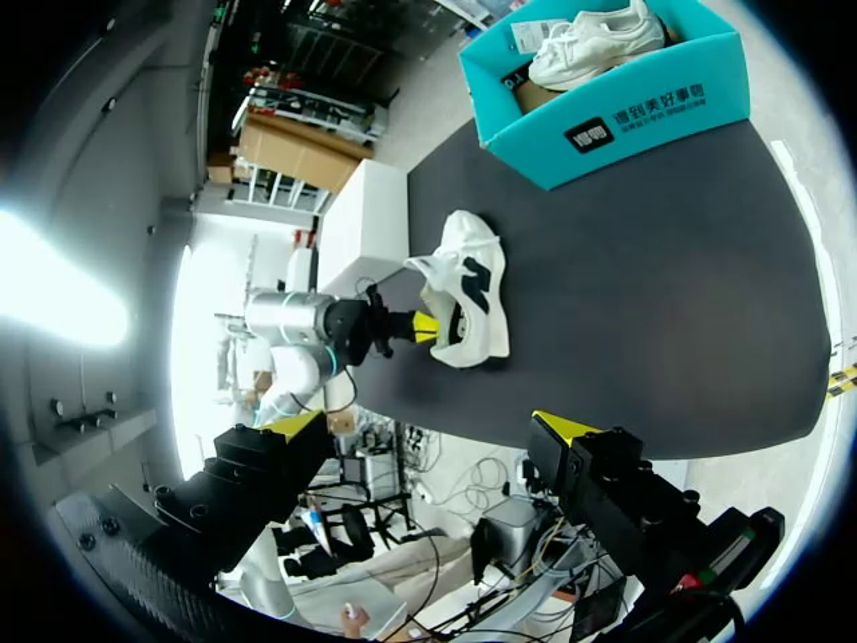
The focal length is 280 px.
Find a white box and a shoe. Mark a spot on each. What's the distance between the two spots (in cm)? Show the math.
White box: pixel (364, 227), depth ≈ 65.3 cm
Shoe: pixel (465, 267), depth ≈ 45.5 cm
Gap across the image ≈ 25.5 cm
Depth gap = 65.3 - 45.5 = 19.8 cm
Distance = √(gap across the image² + depth gap²) = √(25.5² + 19.8²) = 32.3 cm
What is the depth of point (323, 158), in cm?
295.1
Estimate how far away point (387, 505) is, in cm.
204.2
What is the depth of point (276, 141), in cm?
254.7
